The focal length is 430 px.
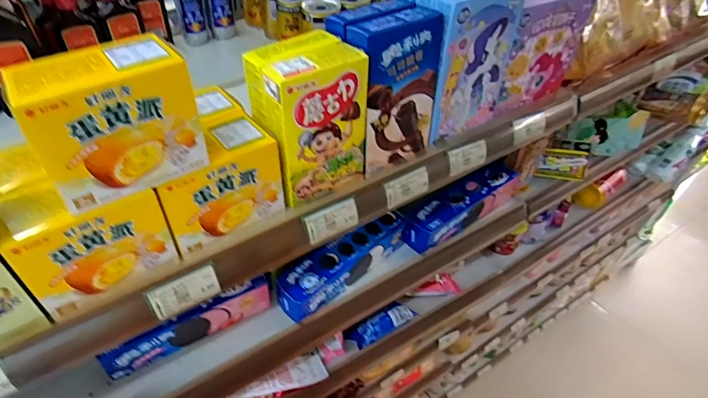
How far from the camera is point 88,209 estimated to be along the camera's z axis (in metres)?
0.284

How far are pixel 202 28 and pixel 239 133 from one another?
20.33 inches

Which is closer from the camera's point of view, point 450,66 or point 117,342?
point 117,342

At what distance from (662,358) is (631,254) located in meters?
0.425

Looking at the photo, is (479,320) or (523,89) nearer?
(523,89)

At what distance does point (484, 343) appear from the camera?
3.953ft

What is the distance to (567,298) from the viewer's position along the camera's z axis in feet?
5.299

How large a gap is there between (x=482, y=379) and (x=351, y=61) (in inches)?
52.81

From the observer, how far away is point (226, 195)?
0.359 meters

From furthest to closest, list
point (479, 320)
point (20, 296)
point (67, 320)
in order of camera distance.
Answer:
point (479, 320) → point (67, 320) → point (20, 296)

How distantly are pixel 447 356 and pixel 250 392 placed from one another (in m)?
0.683

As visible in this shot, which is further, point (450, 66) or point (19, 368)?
point (450, 66)

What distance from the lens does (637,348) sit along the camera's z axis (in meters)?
1.739

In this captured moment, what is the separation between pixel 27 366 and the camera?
0.996ft

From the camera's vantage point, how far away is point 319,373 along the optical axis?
2.072ft

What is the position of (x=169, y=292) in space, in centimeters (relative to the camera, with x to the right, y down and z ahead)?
(-16.0, 8.1, 35.0)

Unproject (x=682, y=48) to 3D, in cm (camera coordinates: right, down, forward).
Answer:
(51.6, -23.6, 75.2)

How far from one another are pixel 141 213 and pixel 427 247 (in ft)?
1.396

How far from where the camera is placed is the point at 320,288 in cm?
53.2

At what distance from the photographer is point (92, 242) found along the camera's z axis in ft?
0.978

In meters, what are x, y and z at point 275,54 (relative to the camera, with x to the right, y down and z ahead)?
(-0.069, -0.125, 0.372)

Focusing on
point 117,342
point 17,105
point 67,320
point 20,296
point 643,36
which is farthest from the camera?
point 643,36

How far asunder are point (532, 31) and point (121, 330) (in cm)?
51.0
